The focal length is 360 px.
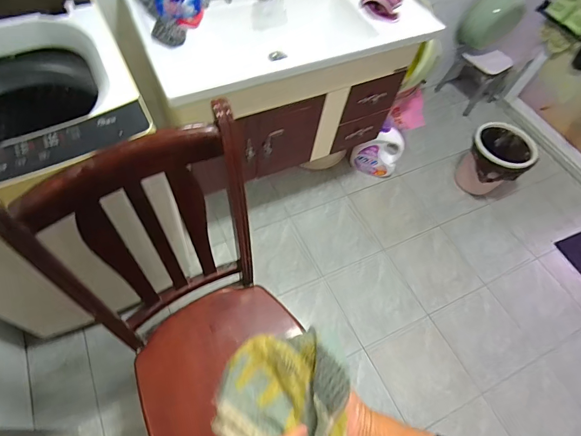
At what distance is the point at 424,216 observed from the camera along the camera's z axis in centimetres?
174.1

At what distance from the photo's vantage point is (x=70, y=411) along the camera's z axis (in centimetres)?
116.7

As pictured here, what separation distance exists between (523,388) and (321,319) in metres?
0.78

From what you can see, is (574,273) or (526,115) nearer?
(574,273)

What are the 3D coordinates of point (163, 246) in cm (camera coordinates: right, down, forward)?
(-27.2, 6.1, 75.8)

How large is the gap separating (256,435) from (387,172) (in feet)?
5.11

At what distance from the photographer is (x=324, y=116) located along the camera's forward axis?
1.20 m

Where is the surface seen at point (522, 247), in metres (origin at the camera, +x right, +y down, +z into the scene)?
(1.029, 0.129, 1.715)

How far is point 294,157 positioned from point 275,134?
0.17 meters

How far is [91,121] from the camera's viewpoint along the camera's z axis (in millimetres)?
667

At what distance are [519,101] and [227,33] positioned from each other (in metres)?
1.85

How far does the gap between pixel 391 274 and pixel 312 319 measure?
41.2cm

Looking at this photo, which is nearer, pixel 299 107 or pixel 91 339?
pixel 299 107

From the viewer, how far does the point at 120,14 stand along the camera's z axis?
3.344ft

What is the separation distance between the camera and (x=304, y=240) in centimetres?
159.8

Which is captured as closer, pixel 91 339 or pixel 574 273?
pixel 91 339

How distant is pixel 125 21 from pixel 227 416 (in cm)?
109.4

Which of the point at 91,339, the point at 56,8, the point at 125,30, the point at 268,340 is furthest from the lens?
the point at 91,339

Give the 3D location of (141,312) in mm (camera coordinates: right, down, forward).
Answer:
(-365, 231, 869)

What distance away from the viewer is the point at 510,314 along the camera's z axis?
5.017ft

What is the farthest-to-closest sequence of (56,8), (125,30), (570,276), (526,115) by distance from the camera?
1. (526,115)
2. (570,276)
3. (125,30)
4. (56,8)

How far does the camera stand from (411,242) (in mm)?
1675

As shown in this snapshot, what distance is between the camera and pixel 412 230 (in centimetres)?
170.4
